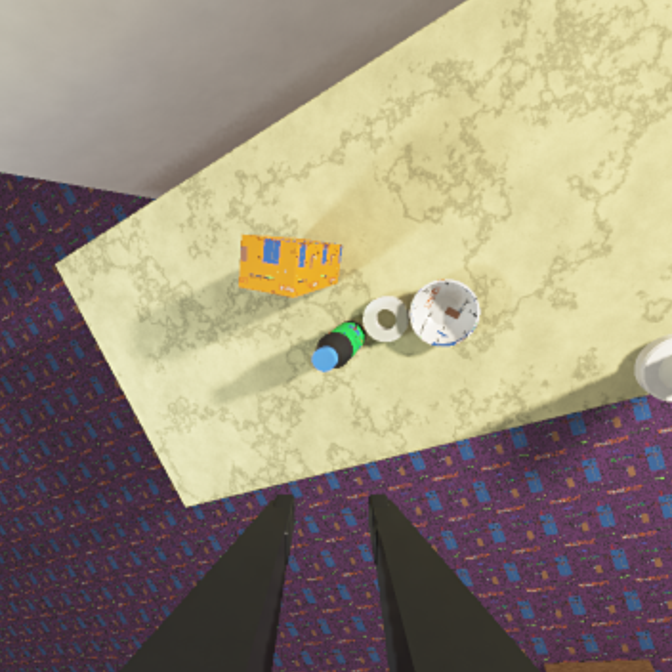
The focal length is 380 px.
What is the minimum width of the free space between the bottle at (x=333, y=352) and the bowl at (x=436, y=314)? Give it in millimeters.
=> 78 mm.
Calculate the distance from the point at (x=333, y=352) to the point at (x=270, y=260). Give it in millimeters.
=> 134 mm.
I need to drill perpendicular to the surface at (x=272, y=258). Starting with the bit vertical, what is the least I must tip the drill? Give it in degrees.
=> 0 deg.
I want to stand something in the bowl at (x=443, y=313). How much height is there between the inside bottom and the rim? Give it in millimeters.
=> 31 mm.
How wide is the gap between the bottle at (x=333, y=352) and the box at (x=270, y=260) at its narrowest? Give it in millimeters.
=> 60 mm.
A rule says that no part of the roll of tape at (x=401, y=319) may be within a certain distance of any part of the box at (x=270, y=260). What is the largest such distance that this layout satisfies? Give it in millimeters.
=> 60 mm.
